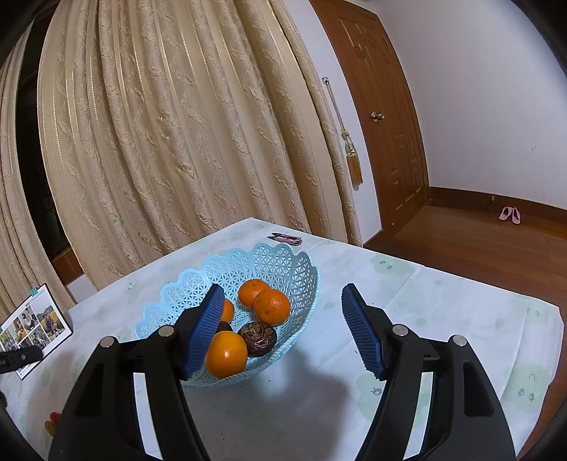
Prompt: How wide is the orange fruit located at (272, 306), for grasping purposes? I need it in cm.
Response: 3.9 cm.

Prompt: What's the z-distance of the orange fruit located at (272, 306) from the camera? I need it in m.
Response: 0.207 m.

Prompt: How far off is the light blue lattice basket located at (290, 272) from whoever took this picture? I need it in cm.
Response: 25.5 cm.

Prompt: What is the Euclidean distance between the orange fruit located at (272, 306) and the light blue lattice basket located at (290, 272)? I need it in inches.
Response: 2.3 in.

